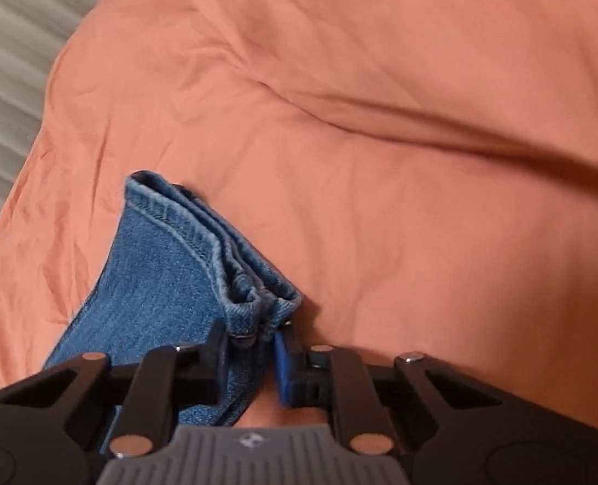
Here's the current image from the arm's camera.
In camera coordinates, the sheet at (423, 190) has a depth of 5.7 inches.
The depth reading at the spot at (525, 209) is 4.5 inches.
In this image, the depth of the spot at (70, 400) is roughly 2.5 inches.
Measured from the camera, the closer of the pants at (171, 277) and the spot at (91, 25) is the pants at (171, 277).
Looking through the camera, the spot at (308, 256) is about 6.6 inches away.
